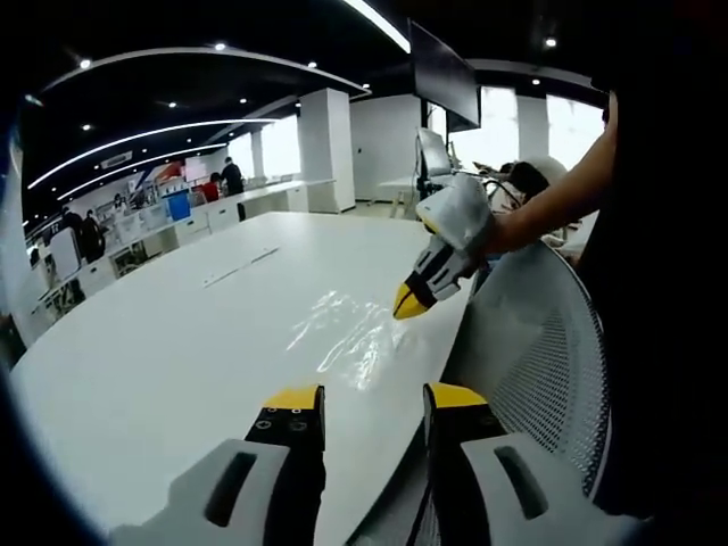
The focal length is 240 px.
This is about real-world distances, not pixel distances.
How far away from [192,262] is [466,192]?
2.841ft

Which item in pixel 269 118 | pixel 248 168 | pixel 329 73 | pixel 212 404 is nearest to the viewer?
pixel 212 404

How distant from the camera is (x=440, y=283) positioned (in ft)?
0.950

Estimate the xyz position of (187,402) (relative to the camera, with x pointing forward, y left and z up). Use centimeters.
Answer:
(22.4, 25.2, -17.5)

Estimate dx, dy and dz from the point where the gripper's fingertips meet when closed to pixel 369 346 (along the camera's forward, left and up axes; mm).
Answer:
(216, 1, -54)

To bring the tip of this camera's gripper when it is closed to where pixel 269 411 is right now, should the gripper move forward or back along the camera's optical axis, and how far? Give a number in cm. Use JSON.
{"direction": "back", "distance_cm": 4.6}

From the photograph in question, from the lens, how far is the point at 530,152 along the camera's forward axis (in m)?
3.300

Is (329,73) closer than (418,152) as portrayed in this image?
No

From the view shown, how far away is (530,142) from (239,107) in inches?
230.55

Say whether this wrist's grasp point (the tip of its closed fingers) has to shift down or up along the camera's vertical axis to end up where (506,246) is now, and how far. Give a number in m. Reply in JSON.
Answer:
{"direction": "up", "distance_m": 0.087}

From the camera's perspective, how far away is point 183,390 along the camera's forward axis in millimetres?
240

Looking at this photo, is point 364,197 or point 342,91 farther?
point 364,197

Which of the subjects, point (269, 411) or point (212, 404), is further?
point (212, 404)

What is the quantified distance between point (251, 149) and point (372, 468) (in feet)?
23.520

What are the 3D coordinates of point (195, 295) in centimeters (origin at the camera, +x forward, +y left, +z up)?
(48.3, 43.6, -5.1)

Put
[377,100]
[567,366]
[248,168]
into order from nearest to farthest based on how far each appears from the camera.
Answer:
[567,366]
[377,100]
[248,168]

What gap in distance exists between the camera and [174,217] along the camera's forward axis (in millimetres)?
1804

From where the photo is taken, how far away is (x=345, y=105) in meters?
3.863

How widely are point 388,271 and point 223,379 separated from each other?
405 mm

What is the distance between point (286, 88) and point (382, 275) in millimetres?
4782

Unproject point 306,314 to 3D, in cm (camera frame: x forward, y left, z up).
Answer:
(41.5, 11.5, -7.1)

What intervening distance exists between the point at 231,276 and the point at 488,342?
60.7cm

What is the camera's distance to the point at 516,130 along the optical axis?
10.667ft

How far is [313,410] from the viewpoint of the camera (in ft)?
0.272

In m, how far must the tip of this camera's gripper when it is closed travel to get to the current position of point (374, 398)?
0.164

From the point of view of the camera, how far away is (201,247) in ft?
2.735

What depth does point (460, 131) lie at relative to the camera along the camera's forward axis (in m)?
1.570
